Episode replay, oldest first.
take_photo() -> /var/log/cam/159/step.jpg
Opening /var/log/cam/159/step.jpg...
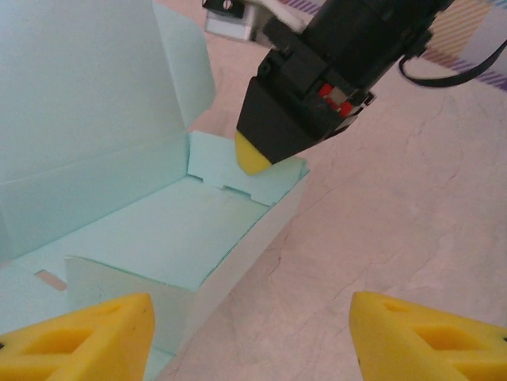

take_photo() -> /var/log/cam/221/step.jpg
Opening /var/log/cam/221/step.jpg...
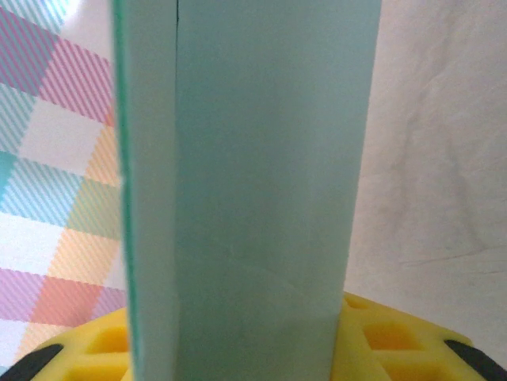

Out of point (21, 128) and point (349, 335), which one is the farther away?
Point (21, 128)
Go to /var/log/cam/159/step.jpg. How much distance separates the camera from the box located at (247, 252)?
Roughly 0.169 m
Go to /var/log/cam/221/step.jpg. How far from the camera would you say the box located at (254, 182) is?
Roughly 0.058 m
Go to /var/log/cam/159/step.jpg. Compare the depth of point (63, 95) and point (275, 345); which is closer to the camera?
Point (63, 95)
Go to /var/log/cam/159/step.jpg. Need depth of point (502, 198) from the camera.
Roughly 0.357 m
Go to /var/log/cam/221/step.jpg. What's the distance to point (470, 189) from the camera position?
Roughly 0.156 m
